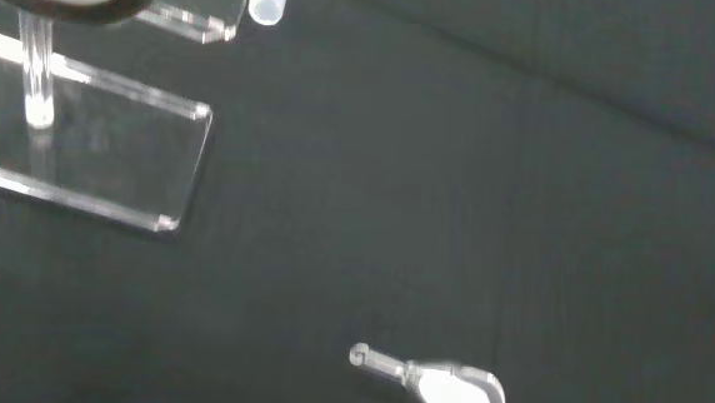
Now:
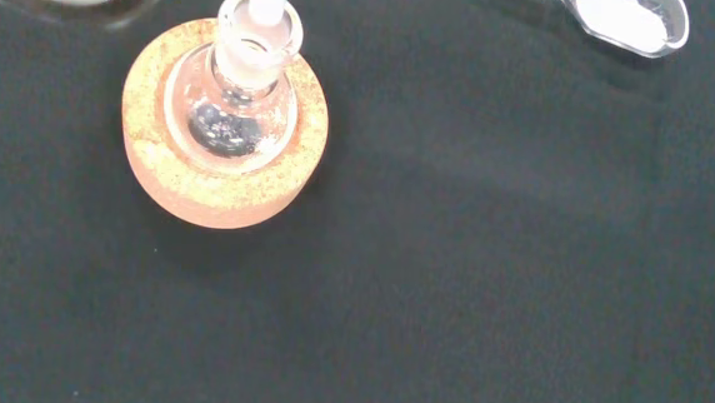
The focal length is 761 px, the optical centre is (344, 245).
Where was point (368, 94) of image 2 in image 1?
out of view
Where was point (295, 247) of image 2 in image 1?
out of view
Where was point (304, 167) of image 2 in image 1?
out of view
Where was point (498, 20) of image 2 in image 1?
[358, 399]
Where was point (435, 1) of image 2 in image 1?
[310, 385]
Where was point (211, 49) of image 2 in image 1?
out of view
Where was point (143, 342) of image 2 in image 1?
out of view
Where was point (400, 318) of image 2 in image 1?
out of view
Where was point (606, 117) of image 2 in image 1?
out of view
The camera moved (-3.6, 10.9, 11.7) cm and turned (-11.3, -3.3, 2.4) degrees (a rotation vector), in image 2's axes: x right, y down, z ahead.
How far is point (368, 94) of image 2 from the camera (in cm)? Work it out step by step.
In image 1: out of view, so can't triangulate
Estimated depth: about 34.4 cm
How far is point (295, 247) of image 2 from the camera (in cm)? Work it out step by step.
In image 1: out of view, so can't triangulate
Estimated depth: about 32.0 cm
